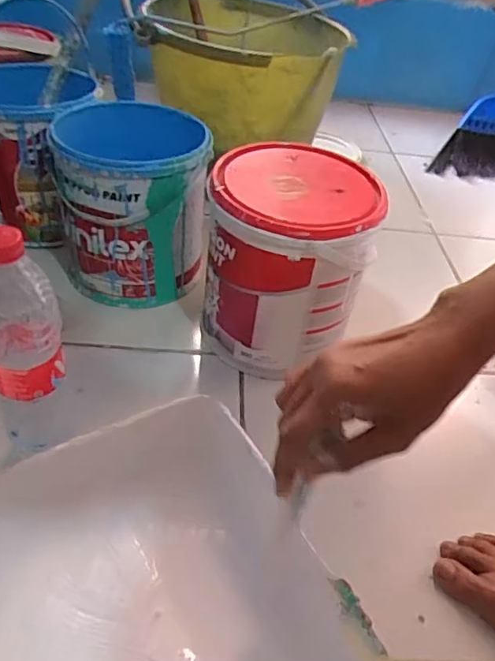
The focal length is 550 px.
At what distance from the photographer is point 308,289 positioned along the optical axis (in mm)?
537

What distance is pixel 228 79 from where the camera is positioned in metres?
0.716

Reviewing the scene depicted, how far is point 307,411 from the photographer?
30.8cm

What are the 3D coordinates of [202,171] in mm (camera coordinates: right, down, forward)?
(-50, -175, 609)

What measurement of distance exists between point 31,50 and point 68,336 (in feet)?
1.503

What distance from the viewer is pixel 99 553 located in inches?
16.53

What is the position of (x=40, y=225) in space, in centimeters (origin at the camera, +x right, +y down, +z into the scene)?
(-27.9, -14.1, 74.3)

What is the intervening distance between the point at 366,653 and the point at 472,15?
4.539 ft

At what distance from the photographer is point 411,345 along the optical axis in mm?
313

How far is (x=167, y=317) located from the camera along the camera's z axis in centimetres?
68.7

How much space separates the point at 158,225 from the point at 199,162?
8.2 cm

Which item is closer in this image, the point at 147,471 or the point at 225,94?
the point at 147,471

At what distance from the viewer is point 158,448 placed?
46.3 centimetres

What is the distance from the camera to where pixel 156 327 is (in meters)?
0.676

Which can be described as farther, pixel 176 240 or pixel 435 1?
pixel 435 1

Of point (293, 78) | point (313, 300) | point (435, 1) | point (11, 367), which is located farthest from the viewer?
point (435, 1)

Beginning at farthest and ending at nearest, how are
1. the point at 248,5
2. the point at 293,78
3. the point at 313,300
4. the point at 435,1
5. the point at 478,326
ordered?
the point at 435,1, the point at 248,5, the point at 293,78, the point at 313,300, the point at 478,326

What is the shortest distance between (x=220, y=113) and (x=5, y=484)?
56.0 cm

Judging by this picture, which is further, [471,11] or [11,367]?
[471,11]

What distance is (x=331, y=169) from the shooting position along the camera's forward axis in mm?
590

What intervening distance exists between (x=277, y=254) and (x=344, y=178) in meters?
0.130

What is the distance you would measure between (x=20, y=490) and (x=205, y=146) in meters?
0.395

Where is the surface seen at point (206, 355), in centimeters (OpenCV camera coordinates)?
(-4.7, 2.8, 63.4)
